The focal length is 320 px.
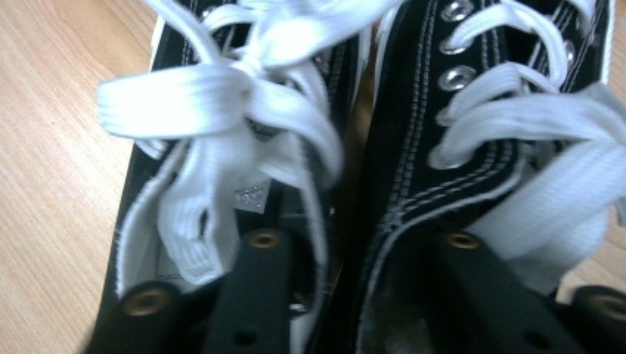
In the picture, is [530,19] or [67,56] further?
[67,56]

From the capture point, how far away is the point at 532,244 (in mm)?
76

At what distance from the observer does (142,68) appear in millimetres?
160

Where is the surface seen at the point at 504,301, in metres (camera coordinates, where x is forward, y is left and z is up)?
(0.054, -0.032, -0.021)

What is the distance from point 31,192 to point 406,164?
0.17 m

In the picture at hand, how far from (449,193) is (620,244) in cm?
12.2

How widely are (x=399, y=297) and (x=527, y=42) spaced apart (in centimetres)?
8.4

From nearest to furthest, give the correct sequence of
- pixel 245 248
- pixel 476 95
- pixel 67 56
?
pixel 245 248, pixel 476 95, pixel 67 56

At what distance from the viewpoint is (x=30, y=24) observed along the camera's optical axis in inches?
6.49

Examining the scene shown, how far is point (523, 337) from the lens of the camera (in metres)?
0.05

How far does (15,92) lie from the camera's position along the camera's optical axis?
0.516 feet

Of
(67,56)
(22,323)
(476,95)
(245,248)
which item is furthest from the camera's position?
(67,56)

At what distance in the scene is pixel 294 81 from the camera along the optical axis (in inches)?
3.74

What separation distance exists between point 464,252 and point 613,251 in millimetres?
129

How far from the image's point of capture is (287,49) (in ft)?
0.31

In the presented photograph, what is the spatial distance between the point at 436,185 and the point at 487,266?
28 millimetres

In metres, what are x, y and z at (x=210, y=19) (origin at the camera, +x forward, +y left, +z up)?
(0.115, 0.037, 0.057)

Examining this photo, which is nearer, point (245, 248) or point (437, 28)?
point (245, 248)

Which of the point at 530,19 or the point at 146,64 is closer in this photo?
the point at 530,19

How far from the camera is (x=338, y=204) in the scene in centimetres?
15.1

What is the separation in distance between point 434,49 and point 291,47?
4.8cm

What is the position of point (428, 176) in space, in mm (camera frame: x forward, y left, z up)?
(89, -32, 0)

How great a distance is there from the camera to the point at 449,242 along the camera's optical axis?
0.07m
